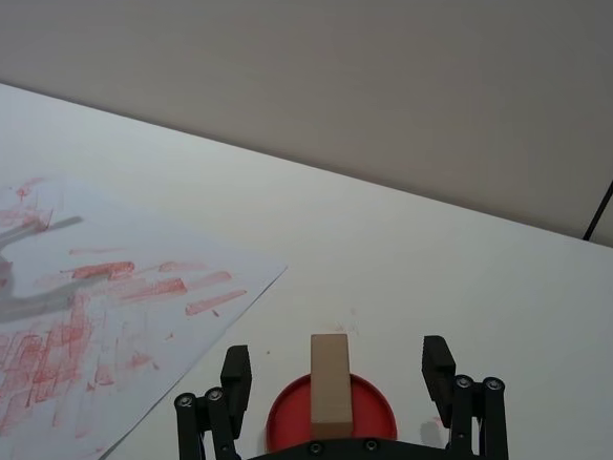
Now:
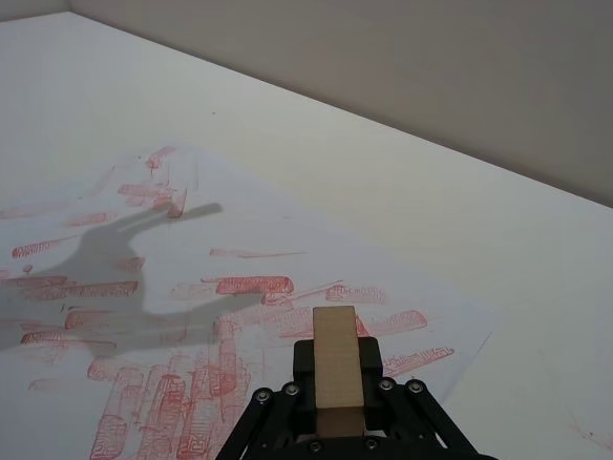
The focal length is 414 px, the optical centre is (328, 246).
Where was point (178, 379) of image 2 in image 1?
[37, 337]
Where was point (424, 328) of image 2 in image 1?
[229, 280]
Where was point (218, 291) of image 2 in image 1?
[74, 277]
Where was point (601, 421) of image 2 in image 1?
[339, 319]
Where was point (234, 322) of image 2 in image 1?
[85, 295]
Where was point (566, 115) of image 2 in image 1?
[347, 122]
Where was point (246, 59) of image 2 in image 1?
[112, 99]
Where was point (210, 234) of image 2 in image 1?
[70, 239]
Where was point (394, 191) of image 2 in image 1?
[225, 192]
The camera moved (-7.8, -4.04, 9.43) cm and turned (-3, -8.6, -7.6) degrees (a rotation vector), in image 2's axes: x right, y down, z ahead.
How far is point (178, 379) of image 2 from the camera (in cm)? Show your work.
Match in image 1: (37, 337)
Lens distortion: small
Without the rotation = (37, 337) rotated by (3, 8.6, 7.6) degrees = (116, 276)
Parallax in y = 276 - 379 = -103 px
Pixels from centre = 276 - 246 = 30 px
Depth = (focal length * move down - pixels from centre * move ahead) / parallax = (414 * (-4.04) - 30 * 9.43) / (-103) = (-1672.56 - 282.9) / (-103) = -1955.46 / (-103) = 19.0 cm
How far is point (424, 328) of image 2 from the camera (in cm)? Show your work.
Match in image 1: (229, 280)
Lens distortion: small
Without the rotation = (229, 280) rotated by (3, 8.6, 7.6) degrees = (291, 249)
Parallax in x = 291 - 424 = -133 px
Pixels from centre = 291 - 328 = -37 px
Depth = (focal length * move right - pixels from centre * move ahead) / parallax = (414 * (-7.8) - (-37) * 9.43) / (-133) = (-3229.2 - (-348.91)) / (-133) = -2880.29 / (-133) = 21.7 cm
